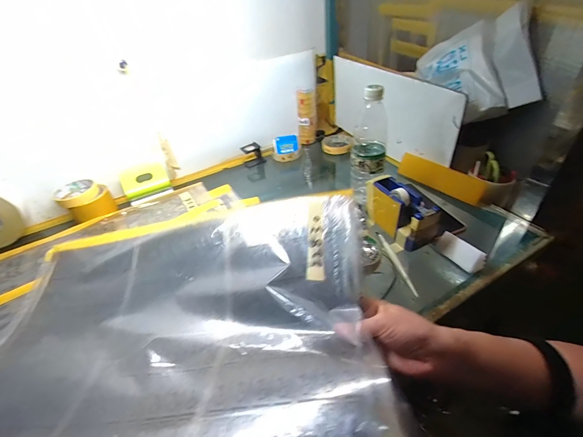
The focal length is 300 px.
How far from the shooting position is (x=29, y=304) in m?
0.49

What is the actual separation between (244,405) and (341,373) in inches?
3.82

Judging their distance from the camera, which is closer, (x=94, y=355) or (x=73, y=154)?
(x=94, y=355)

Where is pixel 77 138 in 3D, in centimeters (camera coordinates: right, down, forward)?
(-61.5, -23.0, 85.3)

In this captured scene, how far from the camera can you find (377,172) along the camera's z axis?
0.58m

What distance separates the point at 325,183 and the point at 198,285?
2.621 feet

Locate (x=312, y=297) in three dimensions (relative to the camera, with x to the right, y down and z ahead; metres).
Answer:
(0.024, 0.090, 0.335)

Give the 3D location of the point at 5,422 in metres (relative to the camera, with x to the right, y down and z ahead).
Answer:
(-0.324, 0.231, 0.336)

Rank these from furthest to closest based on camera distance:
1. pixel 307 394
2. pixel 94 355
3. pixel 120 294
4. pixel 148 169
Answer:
pixel 148 169, pixel 120 294, pixel 94 355, pixel 307 394

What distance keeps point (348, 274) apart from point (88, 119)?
2.936 feet

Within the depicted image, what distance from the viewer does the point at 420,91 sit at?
0.61 m

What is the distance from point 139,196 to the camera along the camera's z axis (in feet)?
2.35

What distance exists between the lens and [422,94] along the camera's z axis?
0.61 metres

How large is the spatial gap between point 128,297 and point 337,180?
0.82m

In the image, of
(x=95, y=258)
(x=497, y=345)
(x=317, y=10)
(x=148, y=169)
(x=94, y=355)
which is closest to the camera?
(x=497, y=345)

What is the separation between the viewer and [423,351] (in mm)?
301

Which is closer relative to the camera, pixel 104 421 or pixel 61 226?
pixel 104 421

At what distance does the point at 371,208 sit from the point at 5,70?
924 millimetres

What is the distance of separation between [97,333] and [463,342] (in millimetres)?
453

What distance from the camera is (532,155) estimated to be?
22.30 inches

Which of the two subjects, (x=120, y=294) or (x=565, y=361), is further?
(x=120, y=294)

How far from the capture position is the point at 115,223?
0.66 meters

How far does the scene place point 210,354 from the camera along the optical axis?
1.173 feet
